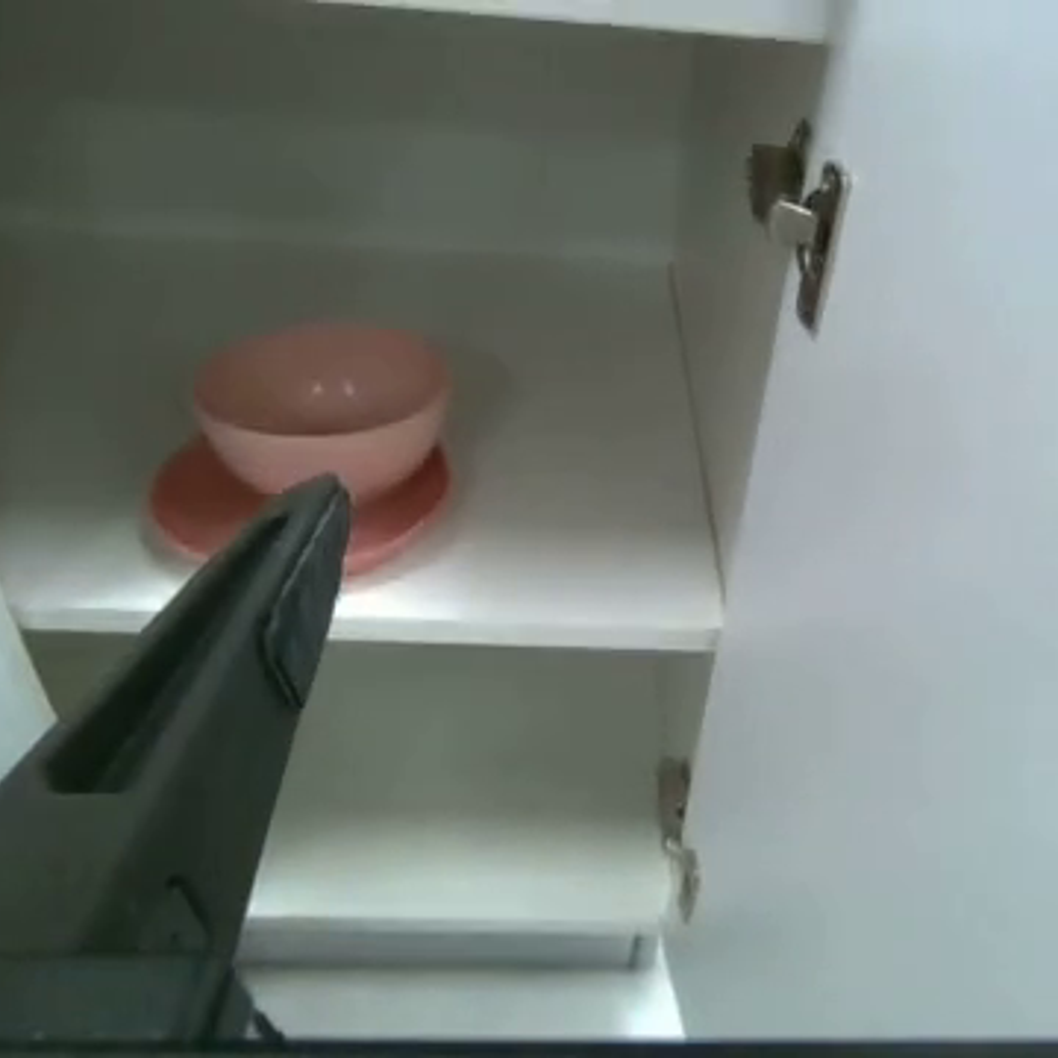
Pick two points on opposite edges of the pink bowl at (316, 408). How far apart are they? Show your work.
Real size ≈ 13.6 cm
Edge pixels: (194, 397), (442, 421)
Apparent size = sqrt((442 - 194)^2 + (421 - 397)^2) = 249 px
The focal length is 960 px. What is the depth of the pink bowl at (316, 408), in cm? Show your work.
Distance from the camera = focal length * real size / apparent size = 960 * 13.6 / 249 = 52.4 cm
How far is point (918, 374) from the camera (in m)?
0.284
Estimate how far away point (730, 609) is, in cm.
48.7
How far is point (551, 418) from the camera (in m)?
0.607
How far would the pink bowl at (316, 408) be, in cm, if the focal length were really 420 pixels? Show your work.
Distance from the camera = focal length * real size / apparent size = 420 * 13.6 / 249 = 22.9 cm
